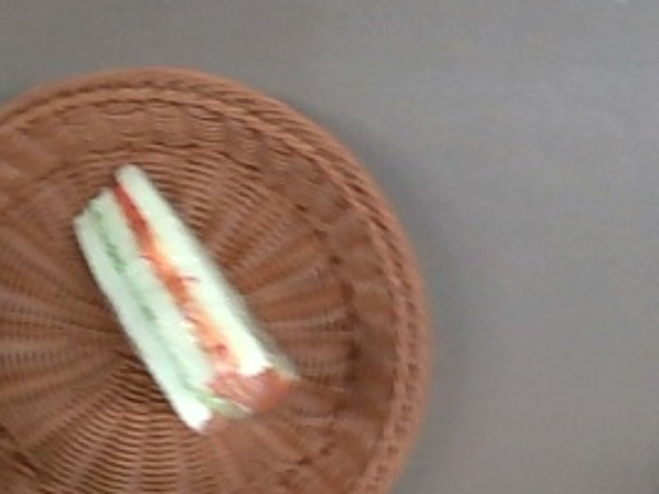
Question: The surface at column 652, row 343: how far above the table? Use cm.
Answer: 0

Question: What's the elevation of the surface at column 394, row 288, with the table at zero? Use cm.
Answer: 6

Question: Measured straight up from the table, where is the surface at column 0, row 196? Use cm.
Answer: 3

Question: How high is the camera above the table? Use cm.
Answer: 55

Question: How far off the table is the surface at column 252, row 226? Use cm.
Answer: 2

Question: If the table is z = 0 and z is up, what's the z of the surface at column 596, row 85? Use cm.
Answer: 0

